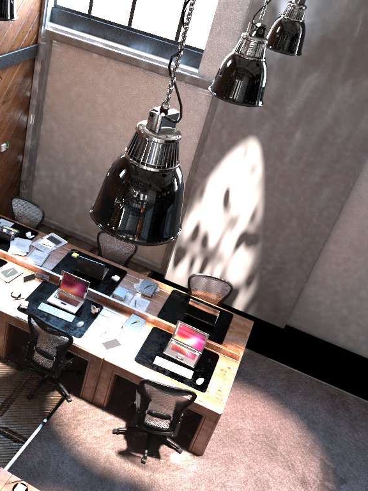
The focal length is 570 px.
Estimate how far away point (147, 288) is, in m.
7.38
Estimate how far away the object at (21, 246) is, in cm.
765.3
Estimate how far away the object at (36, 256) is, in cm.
749.2
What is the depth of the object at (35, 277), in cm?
709.8
